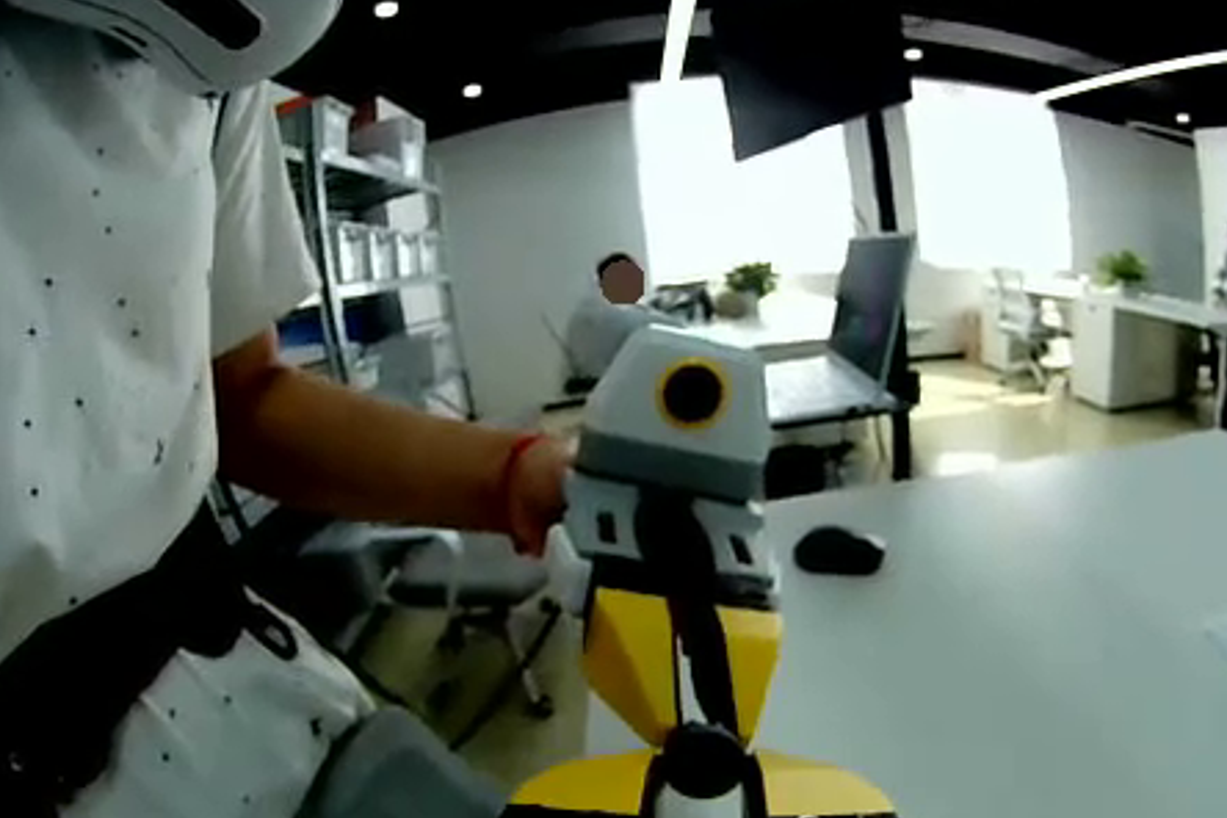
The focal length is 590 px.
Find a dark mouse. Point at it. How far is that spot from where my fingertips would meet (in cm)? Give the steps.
Where the fingertips would meet: at (706, 748), depth ≈ 12.5 cm
Dark mouse: at (830, 551), depth ≈ 61.3 cm
Forward = object depth - fingertip depth = 61.3 - 12.5 = 48.8 cm
Right of the fingertips ≈ 14.6 cm
Down from the fingertips ≈ 1.5 cm
Total distance = √(forward² + right² + down²) = √(48.8² + 14.6² + 1.5²) = 51.0 cm
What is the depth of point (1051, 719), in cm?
36.2
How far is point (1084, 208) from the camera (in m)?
4.049
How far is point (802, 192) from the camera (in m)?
3.938
